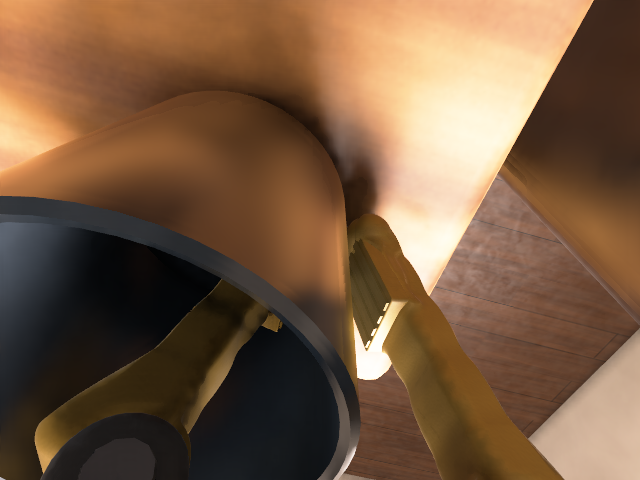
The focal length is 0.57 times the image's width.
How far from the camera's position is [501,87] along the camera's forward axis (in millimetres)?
112

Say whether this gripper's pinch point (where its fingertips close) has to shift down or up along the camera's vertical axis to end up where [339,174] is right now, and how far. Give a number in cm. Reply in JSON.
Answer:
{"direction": "up", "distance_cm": 2.3}

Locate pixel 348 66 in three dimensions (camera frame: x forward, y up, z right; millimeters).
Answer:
(112, 52, 9)

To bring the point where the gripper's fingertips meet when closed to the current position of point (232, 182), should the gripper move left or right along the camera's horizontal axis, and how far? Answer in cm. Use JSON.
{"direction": "left", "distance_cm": 1.9}

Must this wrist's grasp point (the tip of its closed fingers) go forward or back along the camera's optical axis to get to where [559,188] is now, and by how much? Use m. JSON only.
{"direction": "forward", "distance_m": 0.173}

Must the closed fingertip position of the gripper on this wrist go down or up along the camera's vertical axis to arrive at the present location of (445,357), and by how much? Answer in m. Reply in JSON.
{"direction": "down", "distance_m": 0.028}

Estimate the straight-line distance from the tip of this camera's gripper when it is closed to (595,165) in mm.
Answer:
251

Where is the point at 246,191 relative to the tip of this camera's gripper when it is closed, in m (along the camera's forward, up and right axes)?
(-0.074, 0.008, -0.017)

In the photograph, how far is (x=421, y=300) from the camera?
10.3 centimetres

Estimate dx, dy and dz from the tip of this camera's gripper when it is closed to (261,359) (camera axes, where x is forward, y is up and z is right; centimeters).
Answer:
(-1.4, -3.9, -2.4)

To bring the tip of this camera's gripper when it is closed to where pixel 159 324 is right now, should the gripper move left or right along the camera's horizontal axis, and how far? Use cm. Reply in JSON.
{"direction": "left", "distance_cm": 6.1}

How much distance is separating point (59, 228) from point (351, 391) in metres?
0.090

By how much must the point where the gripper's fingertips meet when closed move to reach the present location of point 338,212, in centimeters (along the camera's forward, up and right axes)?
(-3.8, 0.7, 0.0)

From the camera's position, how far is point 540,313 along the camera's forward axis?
4.066 ft

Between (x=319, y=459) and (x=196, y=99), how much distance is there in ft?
0.301

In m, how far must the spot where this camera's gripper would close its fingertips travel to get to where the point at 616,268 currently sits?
0.213

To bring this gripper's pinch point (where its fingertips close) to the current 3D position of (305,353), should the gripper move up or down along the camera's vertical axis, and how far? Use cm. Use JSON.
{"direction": "down", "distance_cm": 3.3}

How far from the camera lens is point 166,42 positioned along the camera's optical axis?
11.1cm

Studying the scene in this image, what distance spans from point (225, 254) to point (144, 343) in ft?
0.304

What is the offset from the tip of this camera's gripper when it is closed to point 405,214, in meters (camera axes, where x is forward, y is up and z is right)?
(0.000, 0.009, 0.026)
